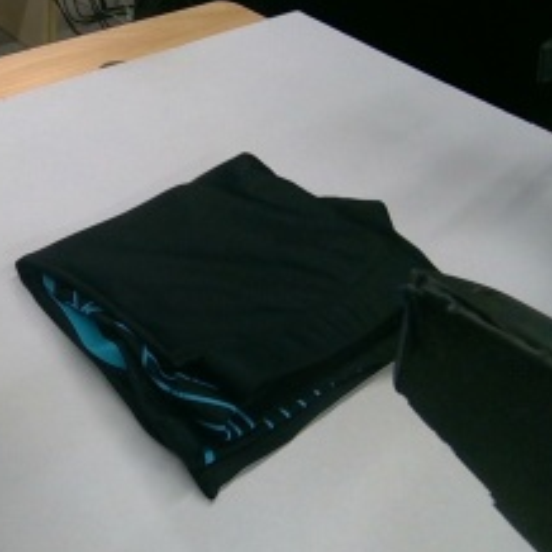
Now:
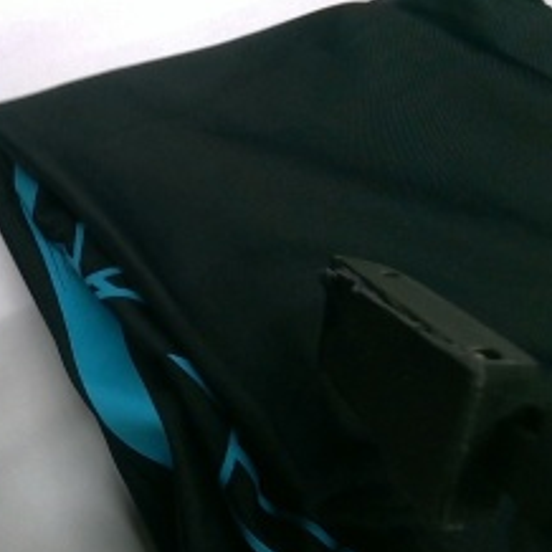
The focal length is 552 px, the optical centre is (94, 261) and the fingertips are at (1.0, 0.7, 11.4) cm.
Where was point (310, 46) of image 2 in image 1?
[162, 207]
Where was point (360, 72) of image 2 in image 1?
[186, 214]
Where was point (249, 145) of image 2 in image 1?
[139, 250]
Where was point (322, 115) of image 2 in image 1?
[170, 234]
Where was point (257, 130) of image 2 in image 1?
[142, 244]
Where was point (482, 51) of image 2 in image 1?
[239, 196]
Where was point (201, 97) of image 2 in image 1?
[117, 235]
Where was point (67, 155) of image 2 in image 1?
[64, 265]
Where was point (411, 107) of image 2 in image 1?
[208, 224]
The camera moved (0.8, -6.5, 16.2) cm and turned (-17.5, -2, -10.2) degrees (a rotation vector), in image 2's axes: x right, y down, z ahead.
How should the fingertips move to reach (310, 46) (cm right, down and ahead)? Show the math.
In image 1: (162, 207)
Lens distortion: small
With the camera's turn undone = (162, 207) rotated by (17.5, 2, 10.2) degrees = (213, 42)
Parallax in x = 213 - 310 = -97 px
Pixels from centre = 213 - 94 = 119 px
Depth = (focal length * move right - pixels from centre * move ahead) / parallax = (552 * 0.8 - 119 * 16.2) / (-97) = (441.6 - 1927.8) / (-97) = -1486.2 / (-97) = 15.3 cm
Right of the camera = (x - centre x) * depth / focal length = (310 - 94) * 15.3 / 552 = 6.0 cm
Down from the camera = (y - centre y) * depth / focal length = (46 - 261) * 15.3 / 552 = -6.0 cm
From the fingertips = (right, down, depth) - fingertips = (6.0, -6.0, 15.3) - (1.0, 0.7, 11.4) = (5.0, -6.7, 3.9) cm
Between the fingers? no
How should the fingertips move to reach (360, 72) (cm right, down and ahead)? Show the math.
In image 1: (186, 214)
Lens distortion: small
With the camera's turn undone = (186, 214) rotated by (17.5, 2, 10.2) degrees = (237, 55)
Parallax in x = 237 - 360 = -123 px
Pixels from centre = 237 - 94 = 143 px
Depth = (focal length * move right - pixels from centre * move ahead) / parallax = (552 * 0.8 - 143 * 16.2) / (-123) = (441.6 - 2316.6) / (-123) = -1875 / (-123) = 15.2 cm
Right of the camera = (x - centre x) * depth / focal length = (360 - 94) * 15.2 / 552 = 7.3 cm
Down from the camera = (y - centre y) * depth / focal length = (72 - 261) * 15.2 / 552 = -5.2 cm
From the fingertips = (right, down, depth) - fingertips = (7.3, -5.2, 15.2) - (1.0, 0.7, 11.4) = (6.3, -5.9, 3.8) cm
Between the fingers? no
